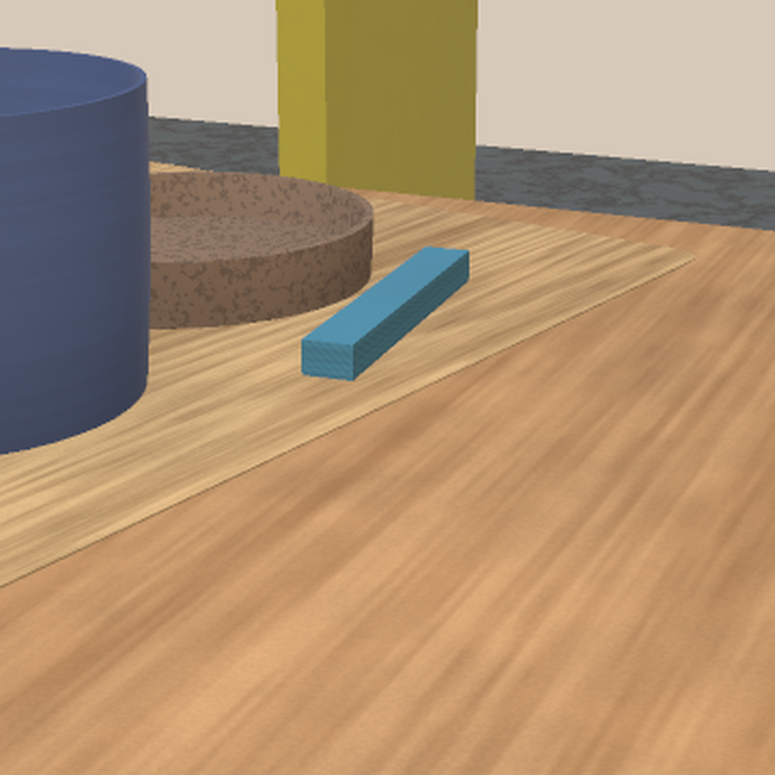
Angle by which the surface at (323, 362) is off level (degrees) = 90
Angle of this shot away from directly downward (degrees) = 71
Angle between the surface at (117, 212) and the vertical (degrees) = 2
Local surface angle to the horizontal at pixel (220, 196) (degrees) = 87
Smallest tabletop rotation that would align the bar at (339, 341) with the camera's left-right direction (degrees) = 70
